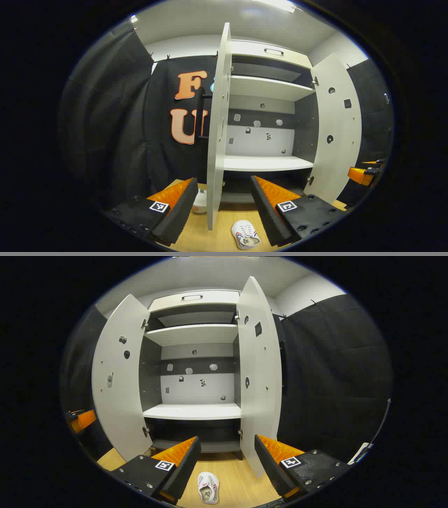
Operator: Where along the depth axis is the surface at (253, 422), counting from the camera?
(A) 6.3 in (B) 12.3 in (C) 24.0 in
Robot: B
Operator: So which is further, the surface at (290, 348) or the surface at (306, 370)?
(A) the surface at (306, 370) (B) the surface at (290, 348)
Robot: B
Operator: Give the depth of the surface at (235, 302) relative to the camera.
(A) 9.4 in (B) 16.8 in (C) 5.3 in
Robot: B
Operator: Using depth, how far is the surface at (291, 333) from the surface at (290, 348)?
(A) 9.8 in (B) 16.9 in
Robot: A
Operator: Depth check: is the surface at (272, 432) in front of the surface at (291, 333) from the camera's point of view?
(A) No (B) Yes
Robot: B
